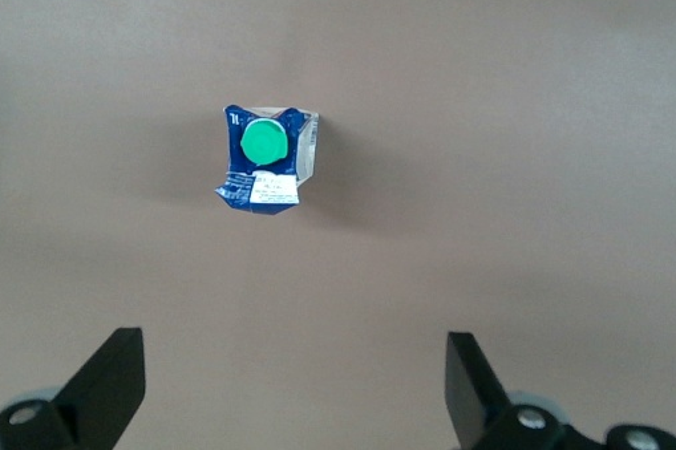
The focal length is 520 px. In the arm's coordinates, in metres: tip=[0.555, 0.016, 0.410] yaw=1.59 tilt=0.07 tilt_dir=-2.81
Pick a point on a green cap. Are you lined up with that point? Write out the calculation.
Green cap: at (264, 142)
Where the gripper would land: (328, 191)
Error right in the picture ≈ -0.041 m
Error up in the picture ≈ 0.060 m
Picture right, in the arm's axes = (cos(yaw), sin(yaw)) = (cos(1.59), sin(1.59)) = (-0.019, 1.000)
Picture up, in the arm's axes = (-sin(yaw), cos(yaw)) = (-1.000, -0.019)
Move = error right × picture right + error up × picture up = -0.041 × (-0.019, 1.000) + 0.060 × (-1.000, -0.019) = (-0.059, -0.042) m
New position = tip + move = (0.555, 0.016) + (-0.059, -0.042) = (0.496, -0.026) m
Length of the move = √((-0.059)² + (-0.042)²) = 0.072 m
Lined up (within 0.02 m)? 0.072 ≥ 0.02, so no
